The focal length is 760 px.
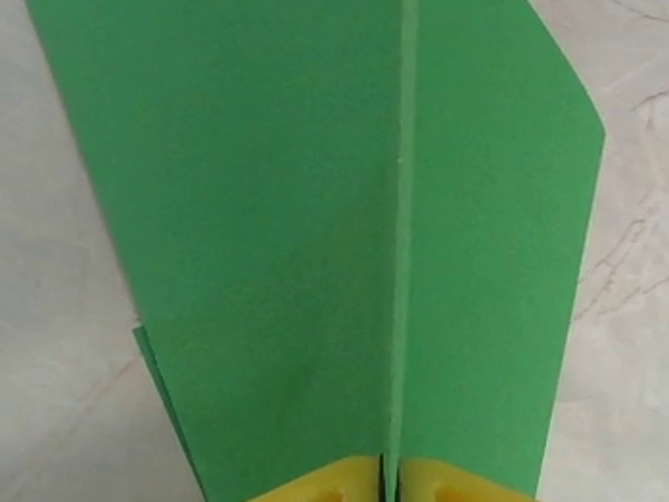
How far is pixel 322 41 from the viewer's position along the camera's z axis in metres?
0.15

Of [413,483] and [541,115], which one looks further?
[541,115]

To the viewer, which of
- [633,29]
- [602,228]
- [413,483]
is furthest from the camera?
[633,29]

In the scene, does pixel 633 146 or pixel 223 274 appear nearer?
pixel 223 274

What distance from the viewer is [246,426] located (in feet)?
0.38

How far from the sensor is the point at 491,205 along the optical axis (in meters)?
0.14

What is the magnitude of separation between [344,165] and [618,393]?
6.4 cm

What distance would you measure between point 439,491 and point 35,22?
10.8 centimetres

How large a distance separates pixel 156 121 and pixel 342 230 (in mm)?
38

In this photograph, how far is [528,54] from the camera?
15.6 cm

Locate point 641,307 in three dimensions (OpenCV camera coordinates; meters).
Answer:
(0.058, 0.011, 0.139)

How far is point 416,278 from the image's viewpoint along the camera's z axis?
0.431 feet

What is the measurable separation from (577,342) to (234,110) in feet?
0.24

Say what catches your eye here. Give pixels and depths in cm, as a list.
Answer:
- thin bright green creased paper [261, 138]: 13.6 cm

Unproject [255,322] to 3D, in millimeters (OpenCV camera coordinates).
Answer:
(-12, 11, 123)

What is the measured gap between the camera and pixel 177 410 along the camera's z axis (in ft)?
0.38

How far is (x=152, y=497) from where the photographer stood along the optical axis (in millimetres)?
111

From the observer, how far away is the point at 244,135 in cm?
13.6
